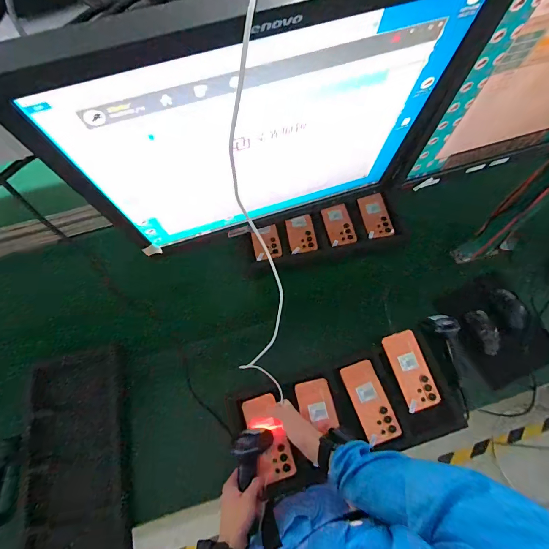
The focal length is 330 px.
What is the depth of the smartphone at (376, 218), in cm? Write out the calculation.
Edges: (368, 195), (382, 237)
Physical span across the line of sight ≈ 13.6 cm
Span in pixels = √((382 − 368)² + (237 − 195)²) = 44 px
Depth = focal length × physical span / span in pixels = 330 × 13.6 / 44 = 102.0 cm
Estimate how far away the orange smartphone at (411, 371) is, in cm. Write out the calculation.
Edges: (395, 333), (427, 408)
Physical span across the line of sight ≈ 18.6 cm
Span in pixels = √((427 − 395)² + (408 − 333)²) = 82 px
Depth = focal length × physical span / span in pixels = 330 × 18.6 / 82 = 74.9 cm
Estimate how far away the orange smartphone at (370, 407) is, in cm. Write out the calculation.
Edges: (353, 364), (386, 441)
Physical span across the line of sight ≈ 18.9 cm
Span in pixels = √((386 − 353)² + (441 − 364)²) = 84 px
Depth = focal length × physical span / span in pixels = 330 × 18.9 / 84 = 74.2 cm
